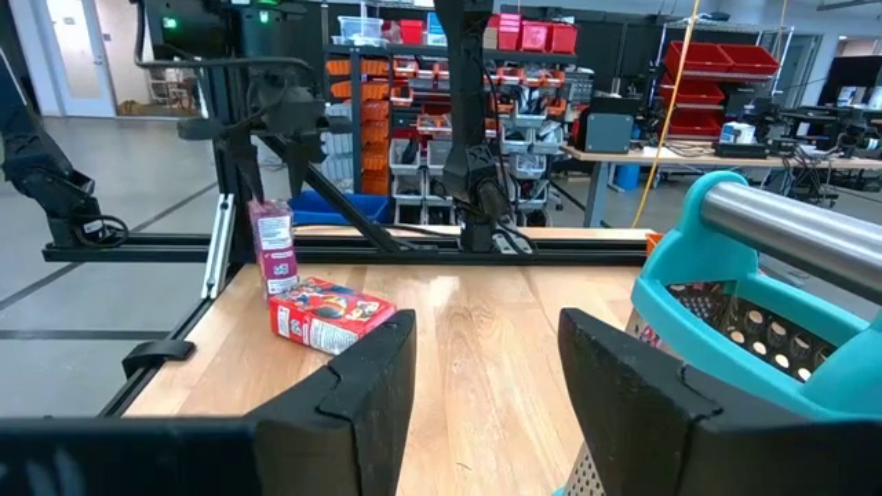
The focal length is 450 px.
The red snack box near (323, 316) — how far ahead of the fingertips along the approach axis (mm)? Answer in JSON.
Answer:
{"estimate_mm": 320}
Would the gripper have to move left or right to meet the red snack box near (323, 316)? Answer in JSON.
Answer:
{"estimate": "left"}
